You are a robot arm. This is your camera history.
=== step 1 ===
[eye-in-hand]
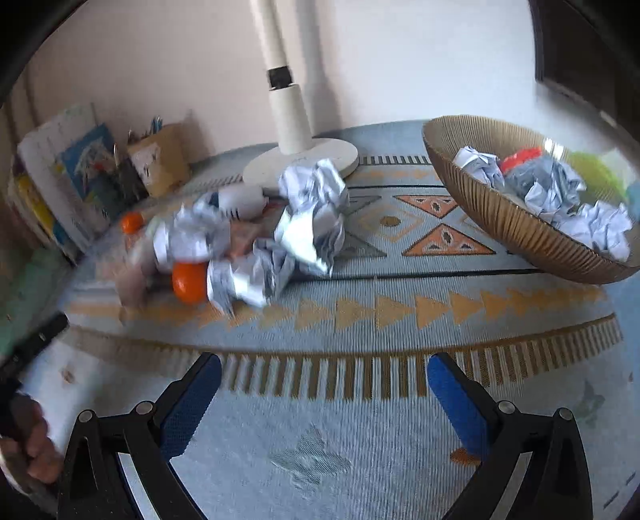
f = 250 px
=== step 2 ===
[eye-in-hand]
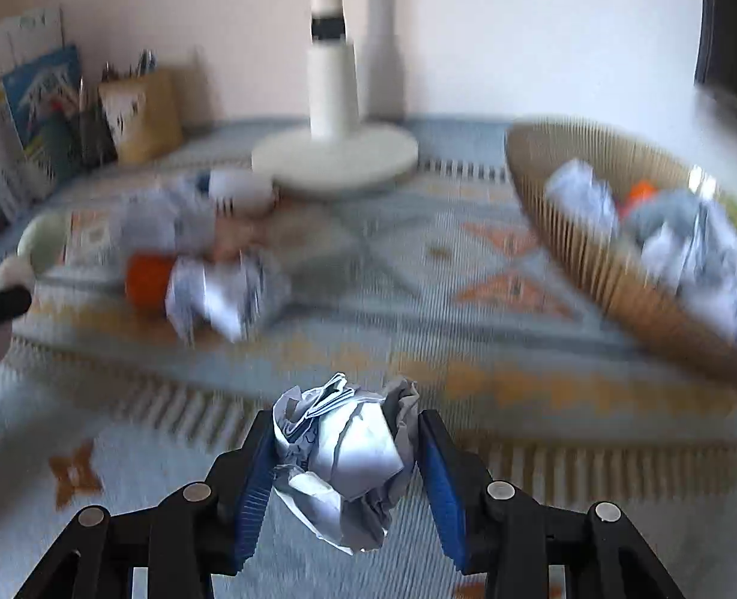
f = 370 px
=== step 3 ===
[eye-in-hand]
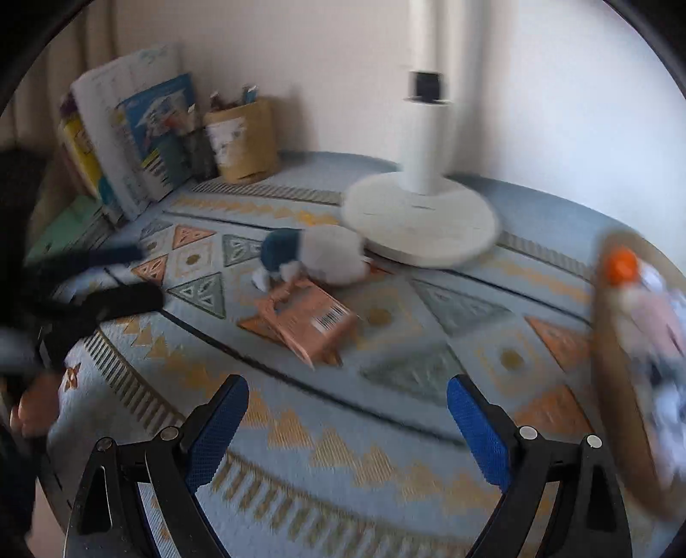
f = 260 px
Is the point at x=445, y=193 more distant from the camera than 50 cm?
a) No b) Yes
a
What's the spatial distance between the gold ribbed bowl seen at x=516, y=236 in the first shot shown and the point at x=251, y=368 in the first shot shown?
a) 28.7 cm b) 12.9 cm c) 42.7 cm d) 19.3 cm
d
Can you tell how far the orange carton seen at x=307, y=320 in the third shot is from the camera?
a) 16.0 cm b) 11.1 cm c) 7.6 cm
a
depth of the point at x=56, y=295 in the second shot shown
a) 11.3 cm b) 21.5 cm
b
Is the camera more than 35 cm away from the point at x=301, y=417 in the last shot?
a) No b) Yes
a
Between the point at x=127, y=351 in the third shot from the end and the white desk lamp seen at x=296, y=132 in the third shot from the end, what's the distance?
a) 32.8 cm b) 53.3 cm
a
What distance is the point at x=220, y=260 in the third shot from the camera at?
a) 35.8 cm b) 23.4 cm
b
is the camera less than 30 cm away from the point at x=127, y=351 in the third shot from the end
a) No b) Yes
b
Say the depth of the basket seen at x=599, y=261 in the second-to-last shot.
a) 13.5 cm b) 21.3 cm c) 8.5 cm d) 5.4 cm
a
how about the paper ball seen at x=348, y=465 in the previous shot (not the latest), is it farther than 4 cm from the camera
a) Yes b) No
a
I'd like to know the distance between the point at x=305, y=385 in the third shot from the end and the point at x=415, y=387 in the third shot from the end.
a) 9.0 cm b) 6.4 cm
b
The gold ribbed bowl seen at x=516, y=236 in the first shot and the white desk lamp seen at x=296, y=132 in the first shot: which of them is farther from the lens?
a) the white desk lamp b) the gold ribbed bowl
a
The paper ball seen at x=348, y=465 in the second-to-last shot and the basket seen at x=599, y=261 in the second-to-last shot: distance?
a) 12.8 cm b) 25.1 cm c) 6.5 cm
a
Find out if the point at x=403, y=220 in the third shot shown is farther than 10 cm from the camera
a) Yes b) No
a
